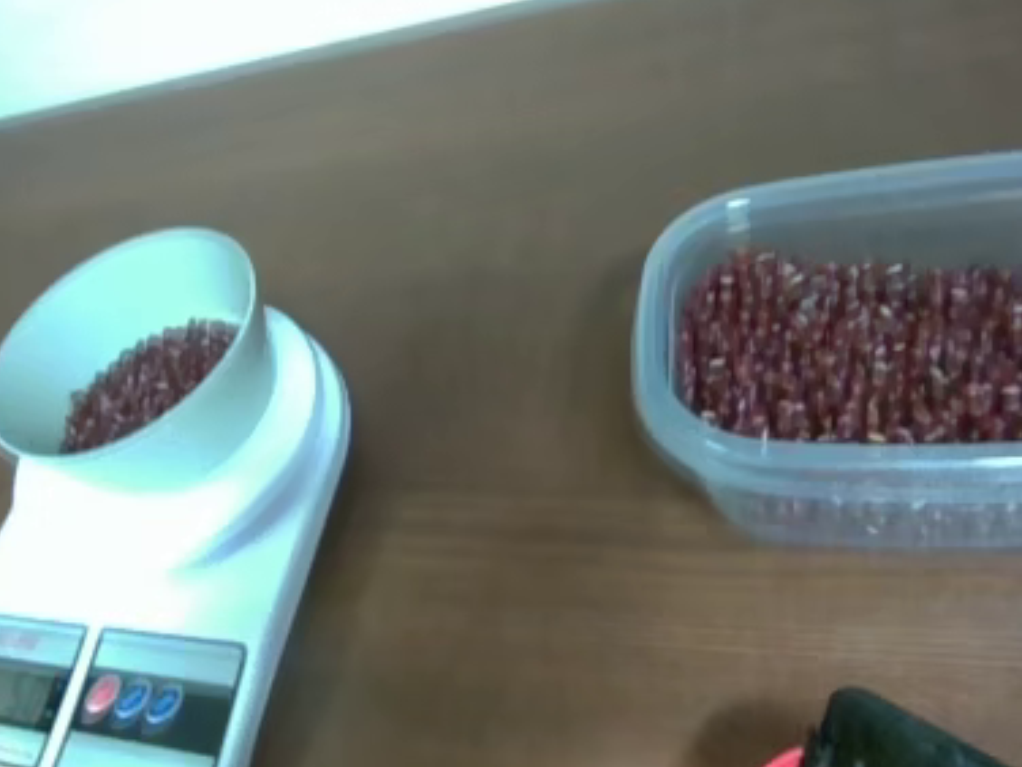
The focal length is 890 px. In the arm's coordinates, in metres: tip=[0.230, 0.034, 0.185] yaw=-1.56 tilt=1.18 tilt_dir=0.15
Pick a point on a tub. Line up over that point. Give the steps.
Tub: pixel (947, 493)
Spot straight below the gripper: below the picture
Gap right in the picture: about 0.106 m
Gap up in the picture: about 0.097 m
Picture right, in the arm's axes = (cos(yaw), sin(yaw)) = (cos(-1.56), sin(-1.56)) = (0.011, -1.000)
Picture up, in the arm's axes = (-sin(yaw), cos(yaw)) = (1.000, 0.011)
Move = gap right * picture right + gap up * picture up = 0.106 * (0.011, -1.000) + 0.097 * (1.000, 0.011) = (0.098, -0.105) m
Target = tip + move = (0.230, 0.034) + (0.098, -0.105) = (0.328, -0.071) m
Distance to move = sqrt(0.098^2 + (-0.105)^2) = 0.144 m
Already lined up (within 0.02 m)? 0.144 >= 0.02, so no
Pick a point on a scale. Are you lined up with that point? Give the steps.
Scale: pixel (118, 708)
Spot straight below the gripper: below the picture
Gap right in the picture: about -0.165 m
Gap up in the picture: about 0.093 m
Picture right, in the arm's axes = (cos(yaw), sin(yaw)) = (cos(-1.56), sin(-1.56)) = (0.011, -1.000)
Picture up, in the arm's axes = (-sin(yaw), cos(yaw)) = (1.000, 0.011)
Move = gap right * picture right + gap up * picture up = -0.165 * (0.011, -1.000) + 0.093 * (1.000, 0.011) = (0.091, 0.166) m
Target = tip + move = (0.230, 0.034) + (0.091, 0.166) = (0.321, 0.200) m
Distance to move = sqrt(0.091^2 + 0.166^2) = 0.189 m
Lined up (within 0.02 m)? 0.189 >= 0.02, so no
